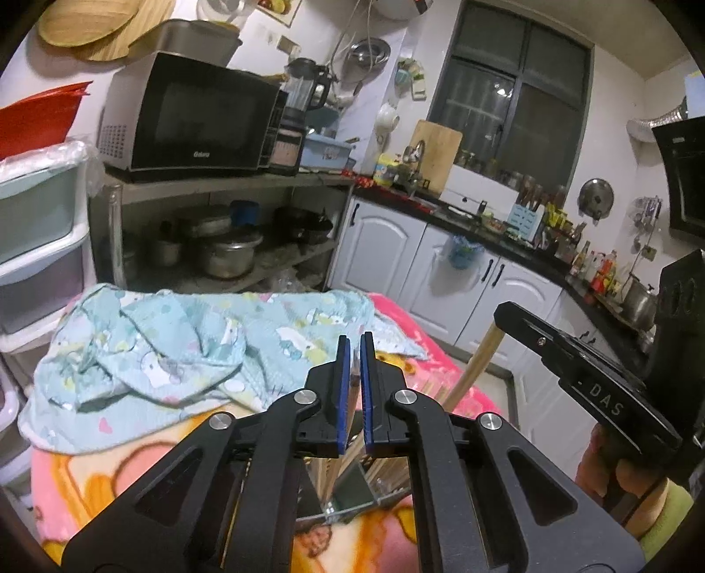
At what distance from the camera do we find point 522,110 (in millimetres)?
1397

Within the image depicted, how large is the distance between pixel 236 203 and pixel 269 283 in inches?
13.97

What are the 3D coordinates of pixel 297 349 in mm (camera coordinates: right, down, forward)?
(-92, 116, 440)

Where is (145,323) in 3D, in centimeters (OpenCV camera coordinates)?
(-32.8, 6.8, 33.5)

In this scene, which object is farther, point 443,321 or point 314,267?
point 314,267

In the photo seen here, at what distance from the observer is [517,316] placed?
14.3cm

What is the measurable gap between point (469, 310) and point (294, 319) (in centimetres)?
110.9

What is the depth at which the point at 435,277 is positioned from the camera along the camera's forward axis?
1.37 meters

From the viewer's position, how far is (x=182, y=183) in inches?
19.26

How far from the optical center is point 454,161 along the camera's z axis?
5.412 feet

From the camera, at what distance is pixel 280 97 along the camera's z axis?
65.6 centimetres

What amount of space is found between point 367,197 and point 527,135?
1.31 metres

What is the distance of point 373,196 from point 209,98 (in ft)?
3.33

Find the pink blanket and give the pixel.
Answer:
[110, 475]

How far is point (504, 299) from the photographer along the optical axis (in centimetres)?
125.5

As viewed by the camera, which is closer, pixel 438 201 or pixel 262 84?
pixel 262 84

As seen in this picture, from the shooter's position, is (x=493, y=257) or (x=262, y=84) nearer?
(x=262, y=84)

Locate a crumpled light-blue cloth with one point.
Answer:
(176, 352)

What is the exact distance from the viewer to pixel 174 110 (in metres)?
0.39
